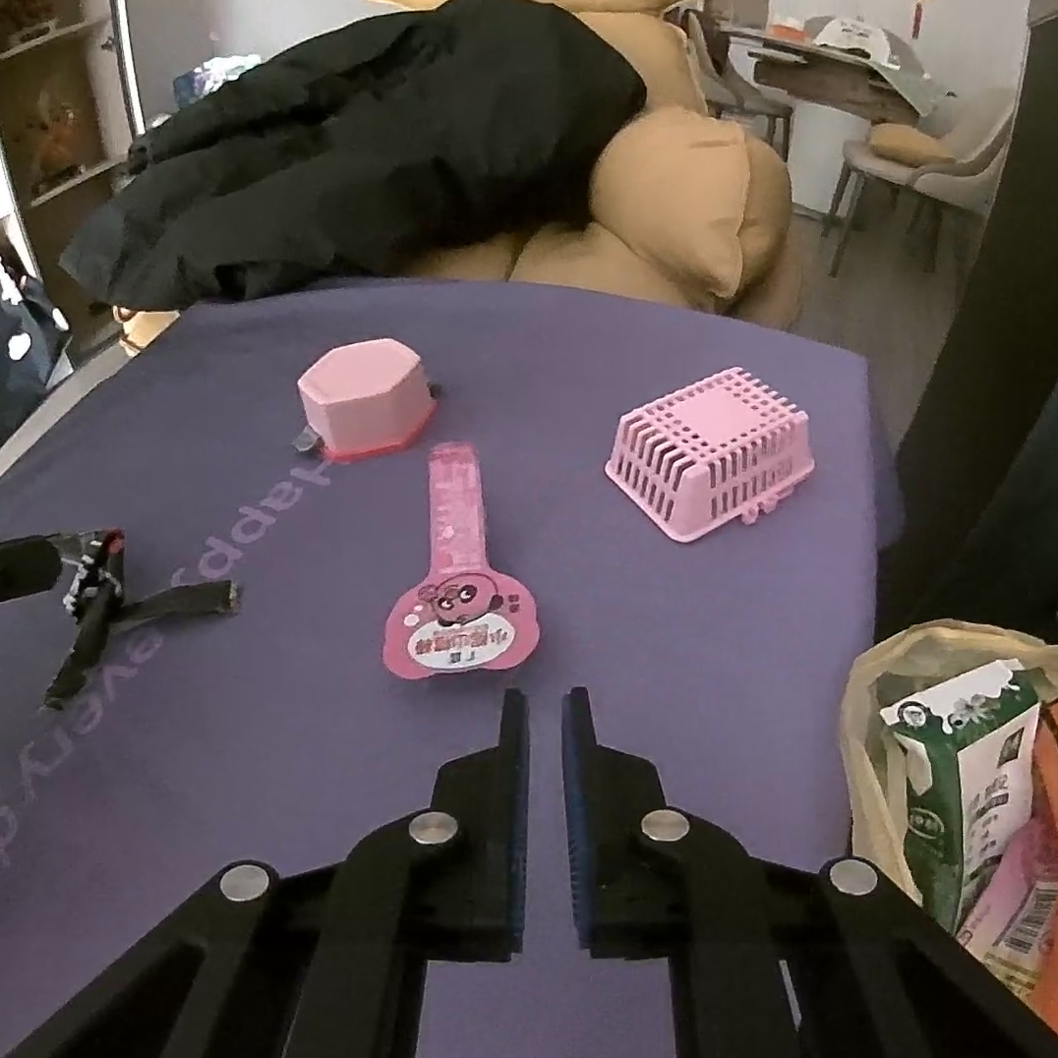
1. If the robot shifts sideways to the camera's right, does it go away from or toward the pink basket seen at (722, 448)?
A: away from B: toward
B
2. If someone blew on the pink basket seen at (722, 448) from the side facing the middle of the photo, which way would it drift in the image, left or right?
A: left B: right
B
